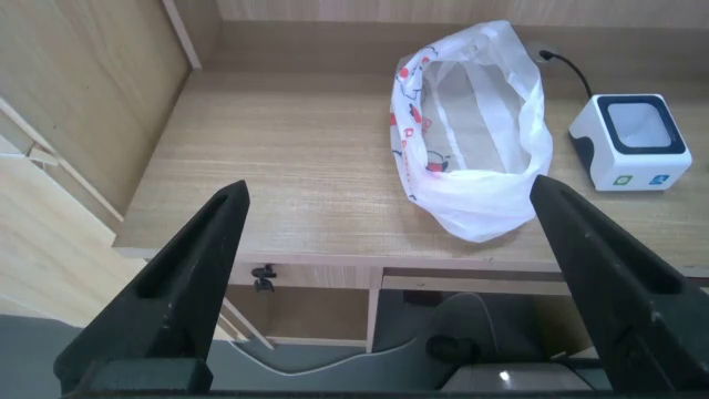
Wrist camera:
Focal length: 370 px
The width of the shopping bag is 21.0 cm.
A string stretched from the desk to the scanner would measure 43.3 cm.
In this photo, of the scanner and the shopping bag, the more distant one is the shopping bag.
